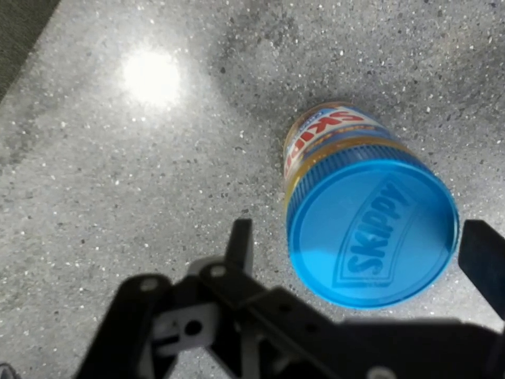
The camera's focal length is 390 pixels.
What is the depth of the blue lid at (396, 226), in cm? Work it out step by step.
Physical size ≈ 7.0 cm
Edges: (287, 226), (458, 226)
Apparent size = 458 − 287 = 171 px
Distance = focal length × physical size ÷ apparent size = 390 × 7.0 ÷ 171 = 16.0 cm
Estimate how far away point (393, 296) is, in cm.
16.9
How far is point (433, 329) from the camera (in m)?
0.093
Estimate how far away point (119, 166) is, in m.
0.283
